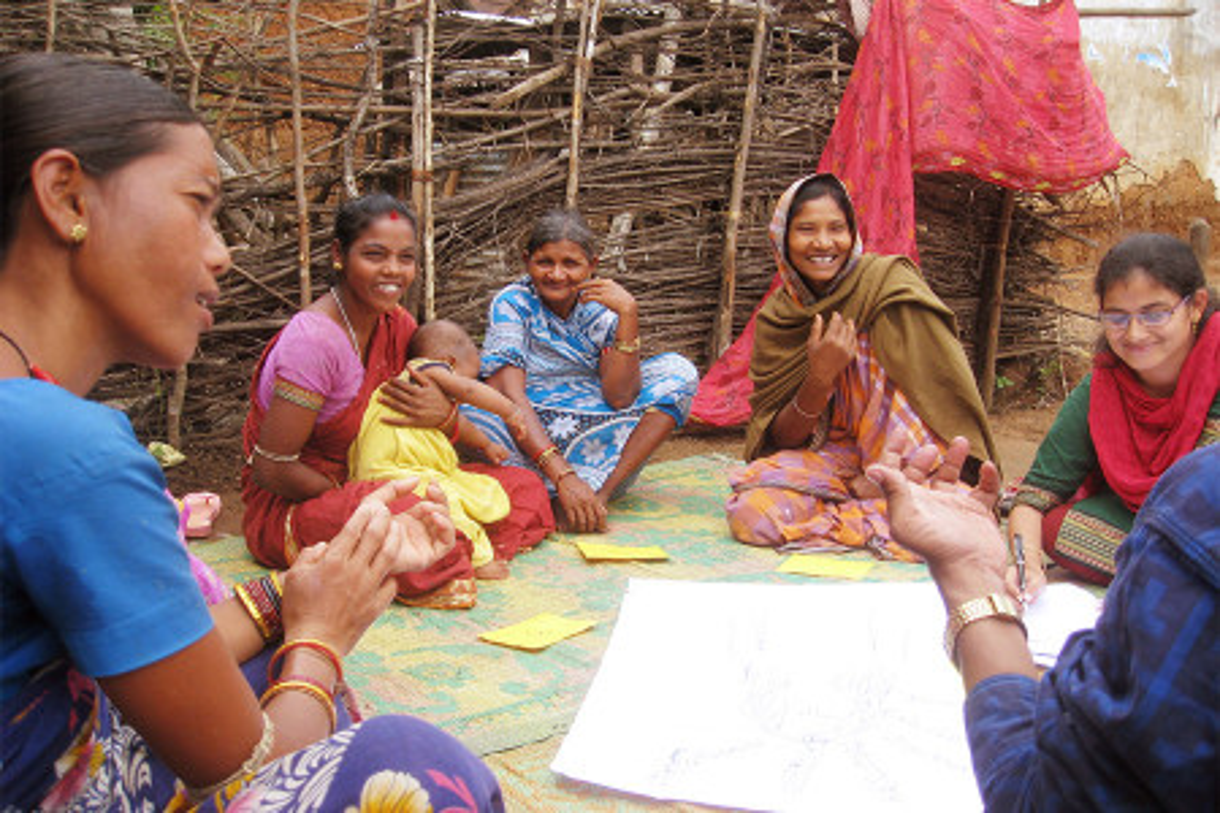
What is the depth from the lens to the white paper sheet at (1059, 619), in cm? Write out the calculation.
Opposite edges: (1034, 659), (1103, 592)
Actual size across the line of sight ≈ 22.0 cm
Size in pixels = sqrt((1103 - 1034)^2 + (659 - 592)^2) = 96 px
Focal length ≈ 960 px
Depth = focal length * actual size / size in pixels = 960 * 22.0 / 96 = 220.0 cm
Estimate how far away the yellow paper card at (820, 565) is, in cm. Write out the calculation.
Opposite edges: (781, 562), (872, 570)
Actual size across the line of sight ≈ 28.3 cm
Size in pixels = sqrt((872 - 781)^2 + (570 - 562)^2) = 91 px
Depth = focal length * actual size / size in pixels = 960 * 28.3 / 91 = 298.5 cm
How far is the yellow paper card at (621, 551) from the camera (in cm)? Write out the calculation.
Opposite edges: (578, 550), (668, 556)
Actual size across the line of sight ≈ 29.3 cm
Size in pixels = sqrt((668 - 578)^2 + (556 - 550)^2) = 90 px
Depth = focal length * actual size / size in pixels = 960 * 29.3 / 90 = 312.5 cm
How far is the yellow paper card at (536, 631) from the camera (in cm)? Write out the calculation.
Opposite edges: (477, 636), (595, 623)
Actual size across the line of sight ≈ 29.9 cm
Size in pixels = sqrt((595 - 477)^2 + (636 - 623)^2) = 119 px
Depth = focal length * actual size / size in pixels = 960 * 29.9 / 119 = 241.2 cm
